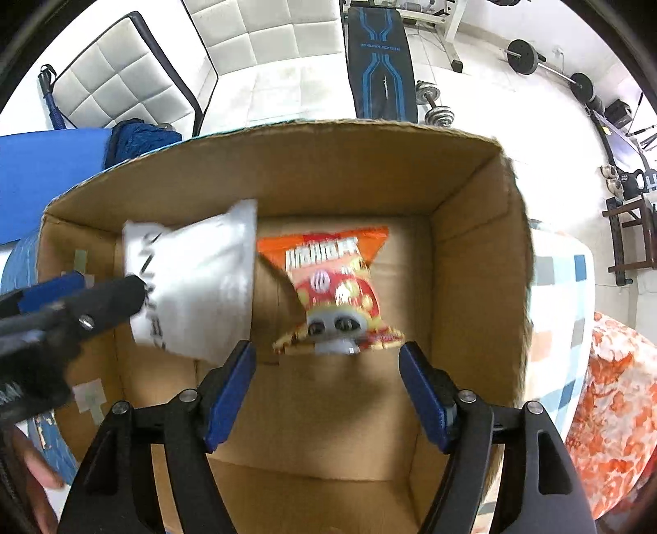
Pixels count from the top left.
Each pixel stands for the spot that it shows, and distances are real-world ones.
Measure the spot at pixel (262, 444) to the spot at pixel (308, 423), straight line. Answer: 2.1in
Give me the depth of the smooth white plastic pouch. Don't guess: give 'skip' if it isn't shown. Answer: 5.7in
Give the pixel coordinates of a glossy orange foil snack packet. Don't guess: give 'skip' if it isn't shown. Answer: (337, 284)
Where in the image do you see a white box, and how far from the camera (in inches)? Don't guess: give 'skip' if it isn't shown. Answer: skip
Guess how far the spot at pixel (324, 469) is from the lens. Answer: 7.2in
